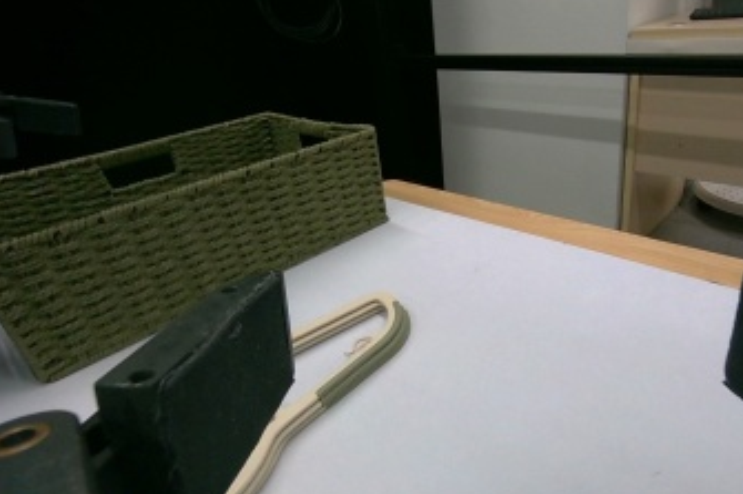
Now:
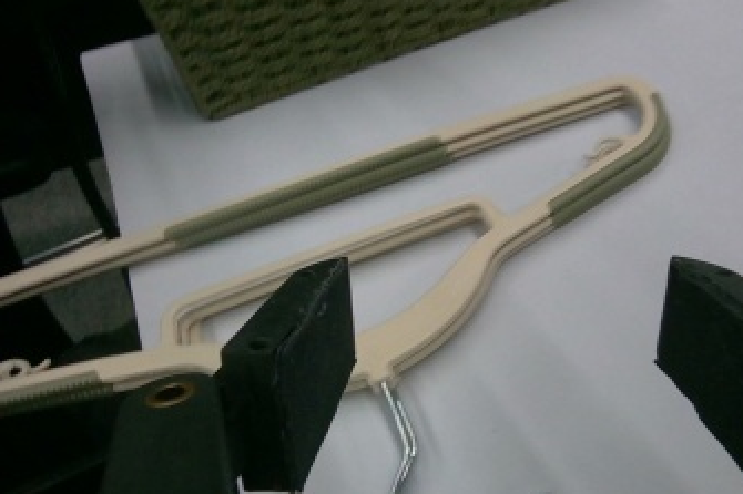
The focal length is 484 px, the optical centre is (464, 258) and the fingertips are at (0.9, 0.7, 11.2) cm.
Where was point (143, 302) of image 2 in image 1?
out of view
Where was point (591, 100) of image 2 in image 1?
[355, 312]
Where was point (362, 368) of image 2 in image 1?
out of view
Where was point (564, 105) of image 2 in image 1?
[335, 319]
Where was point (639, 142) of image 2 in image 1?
[382, 336]
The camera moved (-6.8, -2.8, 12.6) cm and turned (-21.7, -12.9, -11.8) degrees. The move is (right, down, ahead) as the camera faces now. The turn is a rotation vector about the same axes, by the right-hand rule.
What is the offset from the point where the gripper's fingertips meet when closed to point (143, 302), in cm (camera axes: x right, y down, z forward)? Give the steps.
Match in image 1: out of view, so can't triangulate
Depth by eye ≈ 22.7 cm
Right of the camera ≈ -15.3 cm
Down from the camera ≈ 2.1 cm
Offset = (right, down, depth) - fingertips = (-15.3, 2.1, 22.7) - (0.9, 0.7, 11.2) = (-16.2, 1.4, 11.5) cm
Is that point where the fingertips would close? no
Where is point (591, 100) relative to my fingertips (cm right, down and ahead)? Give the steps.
Match in image 1: (355, 312)
Lens distortion: small
Corrected for the turn = (355, 312) rotated by (21.7, 12.9, 11.8) degrees = (475, 114)
Shift in x = 475 - 591 = -116 px
Pixels from centre = 475 - 464 = 11 px
Depth = (focal length * move right - pixels from centre * move ahead) / shift = (484 * (-6.8) - 11 * 12.6) / (-116) = (-3291.2 - 138.6) / (-116) = -3429.8 / (-116) = 29.6 cm
Right of the camera = (x - centre x) * depth / focal length = (591 - 464) * 29.6 / 484 = 7.8 cm
Down from the camera = (y - centre y) * depth / focal length = (100 - 258) * 29.6 / 484 = -9.7 cm
Offset = (right, down, depth) - fingertips = (7.8, -9.7, 29.6) - (0.9, 0.7, 11.2) = (6.9, -10.4, 18.4) cm
Is that point where the fingertips would close? no
